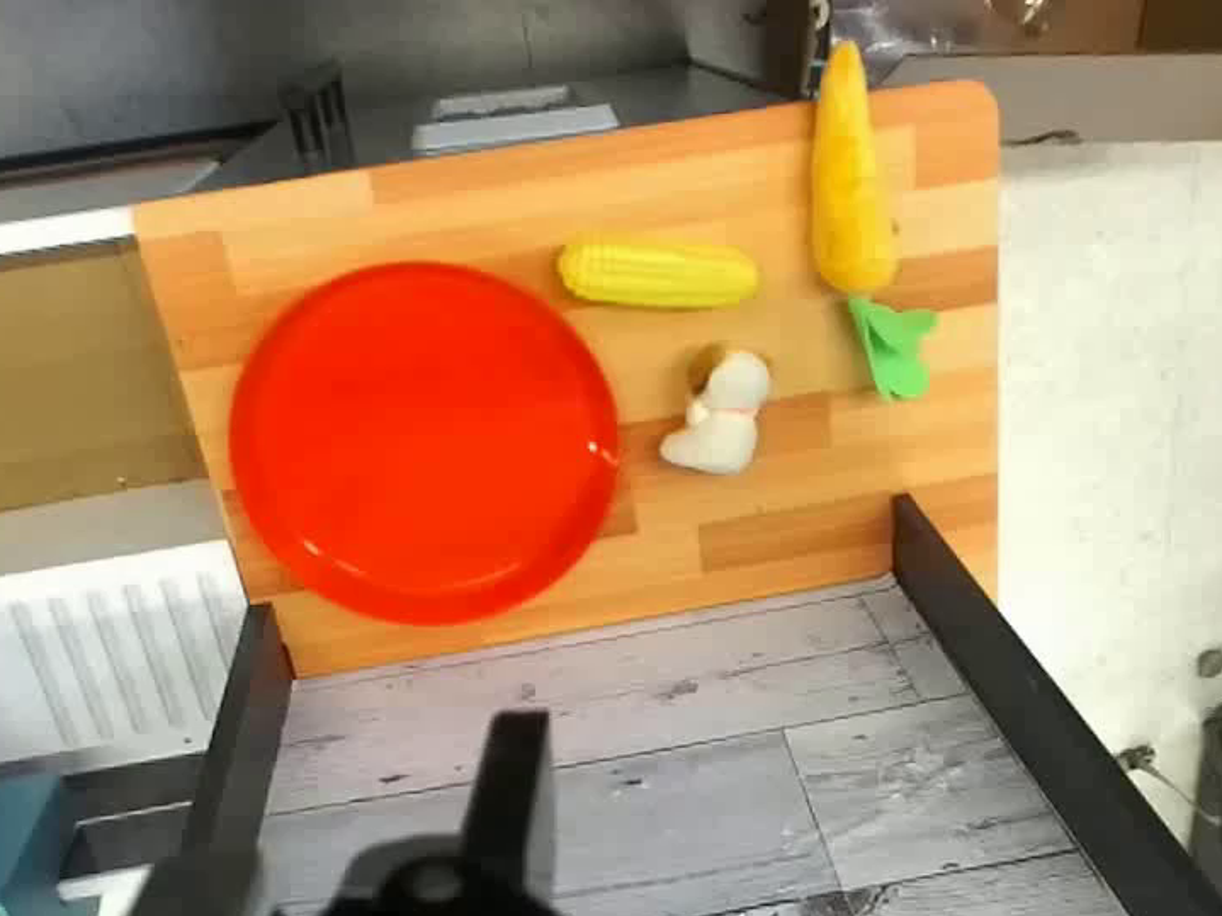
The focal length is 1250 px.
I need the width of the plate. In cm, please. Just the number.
18.3
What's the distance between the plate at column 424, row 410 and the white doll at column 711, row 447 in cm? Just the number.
14.0
